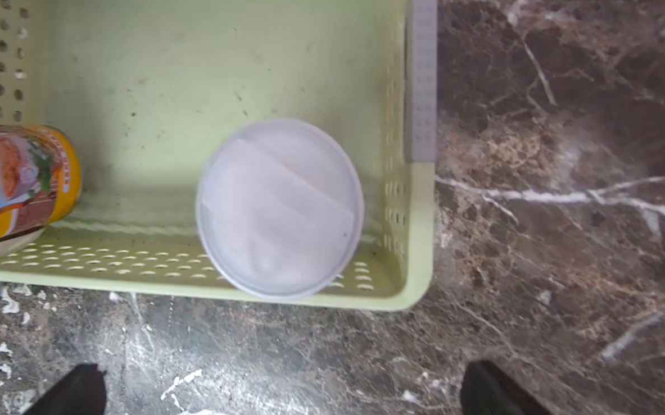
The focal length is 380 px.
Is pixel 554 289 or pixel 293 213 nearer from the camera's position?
pixel 293 213

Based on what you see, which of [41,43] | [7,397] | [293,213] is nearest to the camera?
[293,213]

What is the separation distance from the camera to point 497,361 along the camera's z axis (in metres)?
0.271

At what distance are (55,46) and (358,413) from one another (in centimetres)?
34.6

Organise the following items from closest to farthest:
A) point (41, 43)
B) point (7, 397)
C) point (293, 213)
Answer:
point (293, 213)
point (41, 43)
point (7, 397)

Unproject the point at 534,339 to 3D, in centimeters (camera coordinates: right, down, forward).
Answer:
(12.6, 7.6, 27.0)

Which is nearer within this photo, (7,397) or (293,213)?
(293,213)

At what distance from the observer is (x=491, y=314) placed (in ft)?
0.887

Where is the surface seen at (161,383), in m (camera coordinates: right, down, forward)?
(-0.128, 0.121, 0.276)

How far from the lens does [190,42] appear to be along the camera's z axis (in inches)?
10.37

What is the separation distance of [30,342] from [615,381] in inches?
16.13

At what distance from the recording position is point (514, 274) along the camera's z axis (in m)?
0.269

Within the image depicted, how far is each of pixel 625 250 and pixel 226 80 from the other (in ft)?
0.919

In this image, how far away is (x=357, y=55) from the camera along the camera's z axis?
10.31 inches

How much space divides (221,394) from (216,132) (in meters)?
0.176

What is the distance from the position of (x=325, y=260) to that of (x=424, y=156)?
72mm

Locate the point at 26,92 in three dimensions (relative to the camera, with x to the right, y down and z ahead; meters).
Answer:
(-0.235, -0.082, 0.253)

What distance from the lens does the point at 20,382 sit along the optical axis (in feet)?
0.913

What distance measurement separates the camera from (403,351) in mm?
272

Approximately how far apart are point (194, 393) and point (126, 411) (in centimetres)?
5.6

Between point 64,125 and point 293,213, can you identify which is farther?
point 64,125

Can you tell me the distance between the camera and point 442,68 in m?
0.264

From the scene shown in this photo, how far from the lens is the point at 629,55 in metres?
0.263
